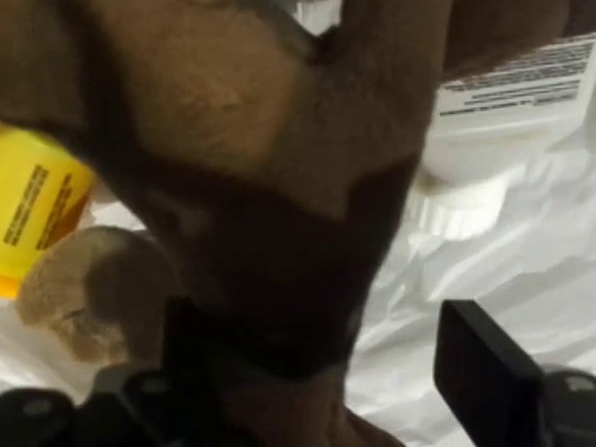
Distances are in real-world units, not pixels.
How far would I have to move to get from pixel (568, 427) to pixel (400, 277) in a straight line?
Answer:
0.200 m
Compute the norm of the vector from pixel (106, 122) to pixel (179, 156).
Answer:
0.014 m
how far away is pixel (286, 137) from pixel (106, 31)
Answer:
0.034 m
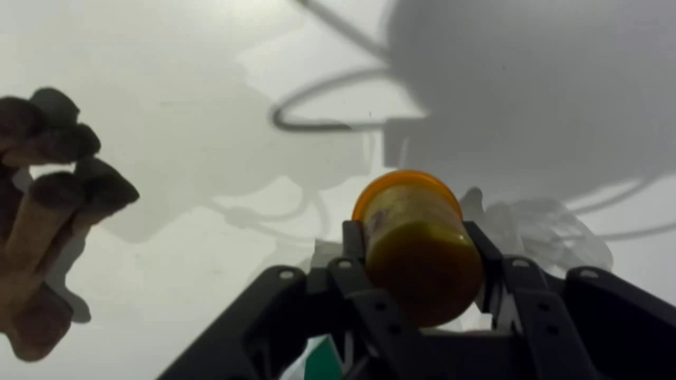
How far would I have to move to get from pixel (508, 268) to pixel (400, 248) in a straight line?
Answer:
0.035 m
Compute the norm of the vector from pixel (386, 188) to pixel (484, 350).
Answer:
0.086 m
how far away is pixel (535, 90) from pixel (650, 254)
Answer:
0.179 m
